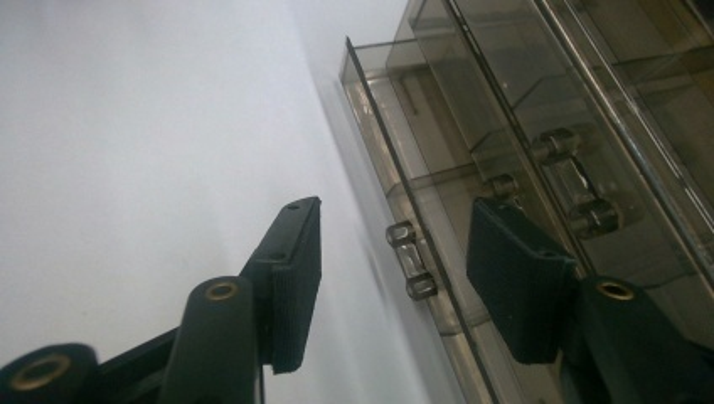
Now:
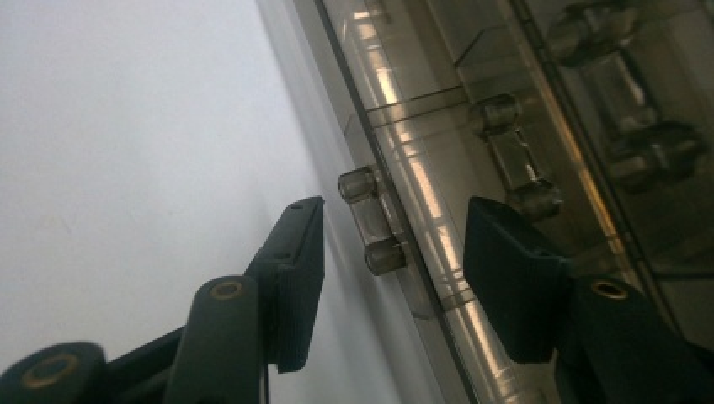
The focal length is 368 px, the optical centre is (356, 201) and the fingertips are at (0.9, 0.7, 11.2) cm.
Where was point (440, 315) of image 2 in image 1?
[466, 330]
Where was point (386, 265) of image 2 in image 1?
[422, 293]
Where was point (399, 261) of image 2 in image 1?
[432, 291]
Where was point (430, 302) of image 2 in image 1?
[457, 320]
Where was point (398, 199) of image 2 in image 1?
[432, 242]
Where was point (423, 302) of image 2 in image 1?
[451, 321]
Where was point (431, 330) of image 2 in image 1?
[457, 344]
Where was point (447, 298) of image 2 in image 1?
[473, 317]
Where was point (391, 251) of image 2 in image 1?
[426, 283]
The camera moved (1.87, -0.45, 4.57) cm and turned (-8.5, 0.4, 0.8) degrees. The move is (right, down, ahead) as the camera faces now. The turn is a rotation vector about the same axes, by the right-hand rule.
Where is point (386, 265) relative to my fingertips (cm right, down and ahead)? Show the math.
Same point in image 1: (422, 293)
Lens distortion: small
Corrected for the turn = (422, 293) rotated by (8.5, -0.4, -0.8) degrees = (419, 236)
Parallax in x = 419 − 386 = 33 px
Pixels from centre = 419 − 356 = 63 px
Depth = (focal length × move right − pixels from centre × move ahead) ÷ parallax = (368 × 1.87 − 63 × 4.57) ÷ 33 = (688.16 − 287.91) ÷ 33 = 400.25 ÷ 33 = 12.1 cm
Right of the camera = (x − centre x) × depth ÷ focal length = (386 − 356) × 12.1 ÷ 368 = 1.0 cm
Down from the camera = (y − centre y) × depth ÷ focal length = (265 − 201) × 12.1 ÷ 368 = 2.1 cm
Offset = (right, down, depth) − fingertips = (1.0, 2.1, 12.1) − (0.9, 0.7, 11.2) = (0.1, 1.4, 0.9) cm
Is that point where the fingertips would close? maybe
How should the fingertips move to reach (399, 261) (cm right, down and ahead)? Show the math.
Same point in image 1: (432, 291)
Lens distortion: small
Corrected for the turn = (432, 291) rotated by (8.5, -0.4, -0.8) degrees = (428, 234)
Parallax in x = 428 − 399 = 29 px
Pixels from centre = 428 − 356 = 72 px
Depth = (focal length × move right − pixels from centre × move ahead) ÷ parallax = (368 × 1.87 − 72 × 4.57) ÷ 29 = (688.16 − 329.04) ÷ 29 = 359.12 ÷ 29 = 12.4 cm
Right of the camera = (x − centre x) × depth ÷ focal length = (399 − 356) × 12.4 ÷ 368 = 1.4 cm
Down from the camera = (y − centre y) × depth ÷ focal length = (261 − 201) × 12.4 ÷ 368 = 2.0 cm
Offset = (right, down, depth) − fingertips = (1.4, 2.0, 12.4) − (0.9, 0.7, 11.2) = (0.5, 1.3, 1.2) cm
Is that point where the fingertips would close? maybe
